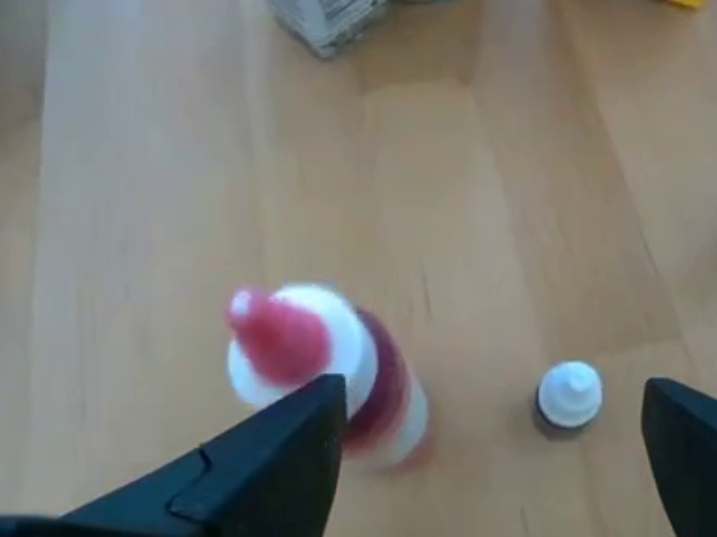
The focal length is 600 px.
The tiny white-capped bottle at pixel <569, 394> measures 1.9 cm across.
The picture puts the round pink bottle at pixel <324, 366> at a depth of 11.2 cm.
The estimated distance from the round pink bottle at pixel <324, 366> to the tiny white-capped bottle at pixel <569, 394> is 7.8 cm.
